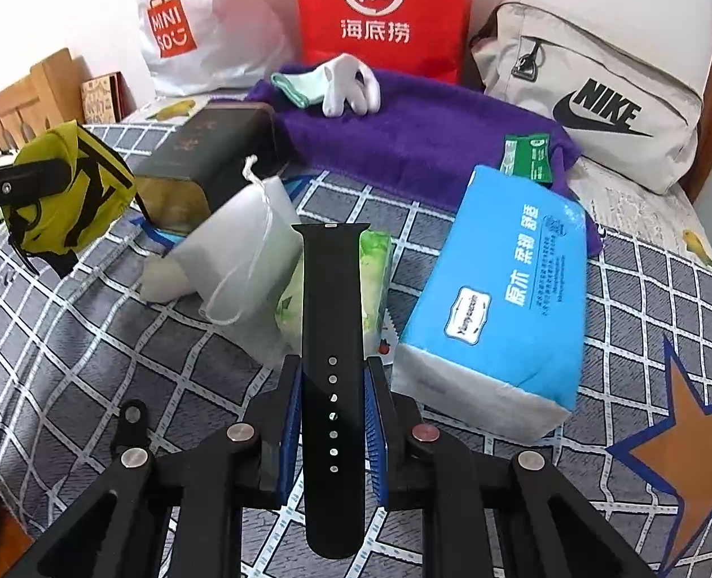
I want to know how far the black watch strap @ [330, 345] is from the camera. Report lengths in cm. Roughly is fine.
~11 cm

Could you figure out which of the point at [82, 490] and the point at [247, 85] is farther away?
the point at [247, 85]

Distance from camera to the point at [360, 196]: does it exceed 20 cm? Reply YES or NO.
YES

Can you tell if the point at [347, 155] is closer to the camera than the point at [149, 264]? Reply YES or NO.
NO

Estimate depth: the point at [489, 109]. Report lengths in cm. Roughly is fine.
~36 cm

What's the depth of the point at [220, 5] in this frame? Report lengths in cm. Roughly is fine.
~31 cm

